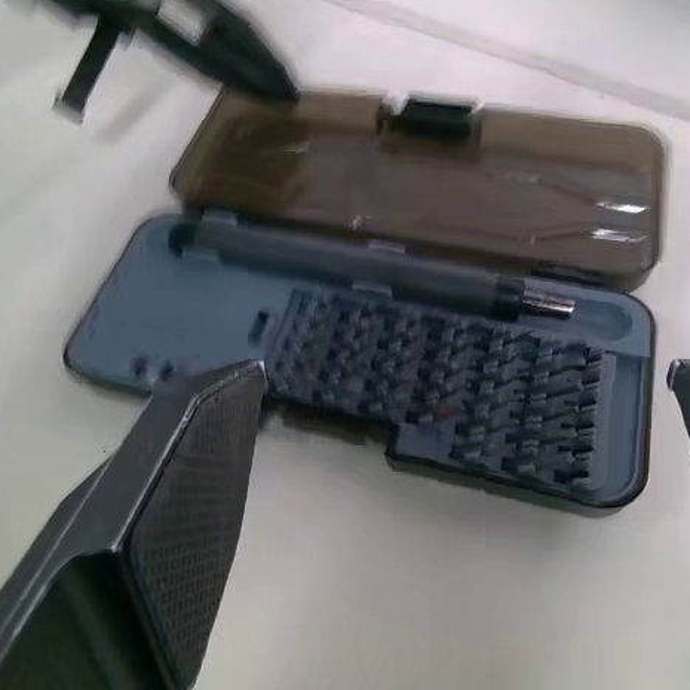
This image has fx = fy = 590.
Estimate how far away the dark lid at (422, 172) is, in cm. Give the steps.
Physical span: about 20.5 cm
Edge pixels: (196, 134), (660, 212)
Apparent span = sqrt((660 - 196)^2 + (212 - 134)^2) = 471 px
Distance from the camera = focal length * physical span / apparent span = 590 * 20.5 / 471 = 25.7 cm
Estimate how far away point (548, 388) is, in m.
0.199
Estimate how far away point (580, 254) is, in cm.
22.8
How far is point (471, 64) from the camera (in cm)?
29.4
